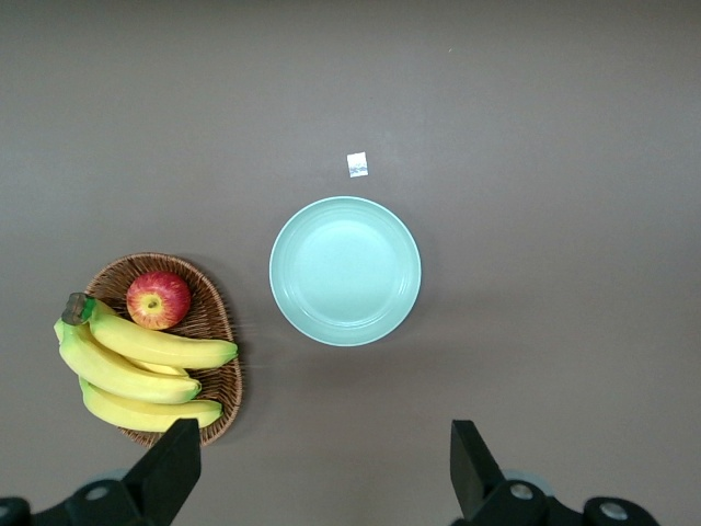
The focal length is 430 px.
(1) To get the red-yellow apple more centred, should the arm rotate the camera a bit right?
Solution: no
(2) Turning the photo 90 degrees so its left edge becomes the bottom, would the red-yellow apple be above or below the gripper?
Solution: below
